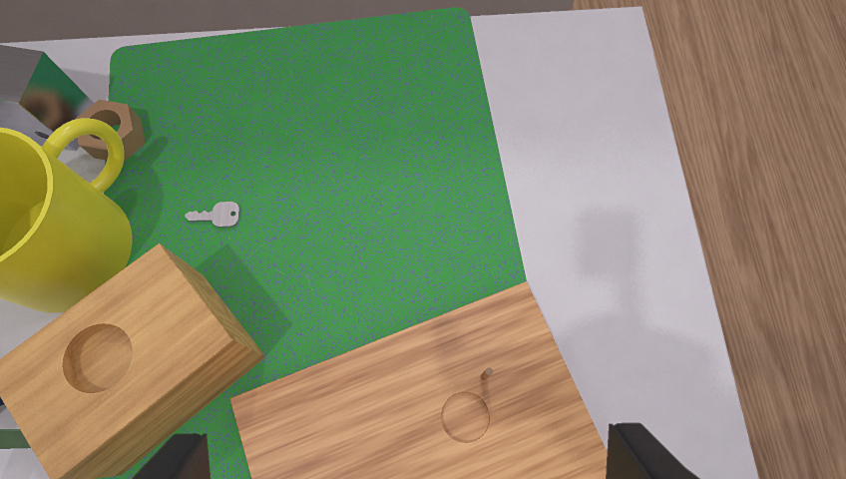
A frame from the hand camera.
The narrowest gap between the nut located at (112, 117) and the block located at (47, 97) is 0.5 cm.
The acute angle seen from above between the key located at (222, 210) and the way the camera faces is 88°.
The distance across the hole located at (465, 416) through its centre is 3.1 cm.
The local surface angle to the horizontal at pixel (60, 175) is 89°.
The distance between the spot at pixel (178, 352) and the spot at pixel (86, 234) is 10.6 cm.
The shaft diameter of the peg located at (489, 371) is 0.4 cm.
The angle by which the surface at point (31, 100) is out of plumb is 0°.
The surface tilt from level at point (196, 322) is 0°.
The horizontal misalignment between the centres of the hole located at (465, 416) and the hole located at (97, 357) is 20.4 cm.
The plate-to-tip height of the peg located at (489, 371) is 3.2 cm.
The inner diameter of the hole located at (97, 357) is 3.7 cm.
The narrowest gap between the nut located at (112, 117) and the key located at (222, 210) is 6.8 cm.
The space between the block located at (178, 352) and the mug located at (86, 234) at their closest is 3.3 cm.
